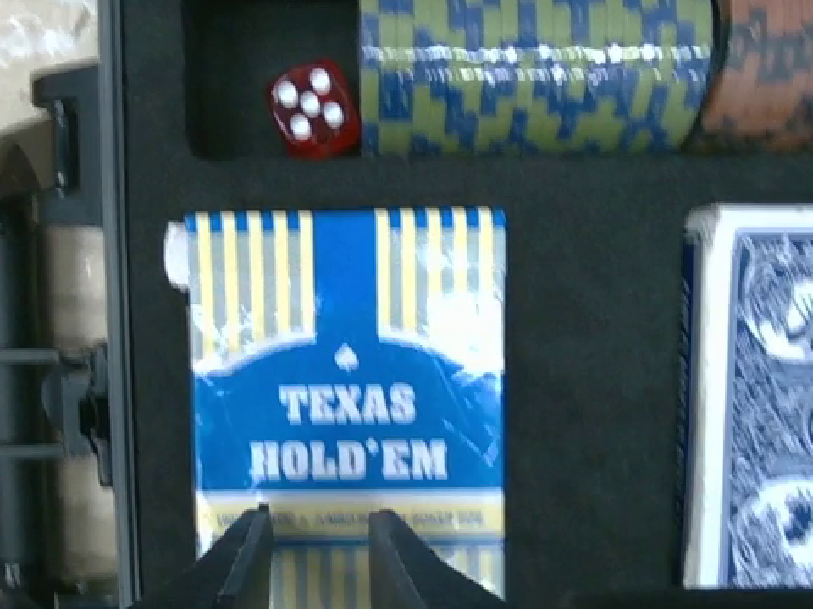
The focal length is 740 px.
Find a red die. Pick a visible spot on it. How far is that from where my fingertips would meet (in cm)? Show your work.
Where the fingertips would meet: pixel (319, 522), depth ≈ 14.6 cm
Red die: pixel (310, 102), depth ≈ 16.1 cm
Forward = object depth - fingertip depth = 16.1 - 14.6 = 1.5 cm
Right of the fingertips ≈ -0.2 cm
Down from the fingertips ≈ -8.8 cm
Total distance = √(forward² + right² + down²) = √(1.5² + (-0.2)² + (-8.8)²) = 8.9 cm
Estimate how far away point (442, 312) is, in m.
0.151
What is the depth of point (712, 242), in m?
0.150
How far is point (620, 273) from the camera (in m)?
0.158
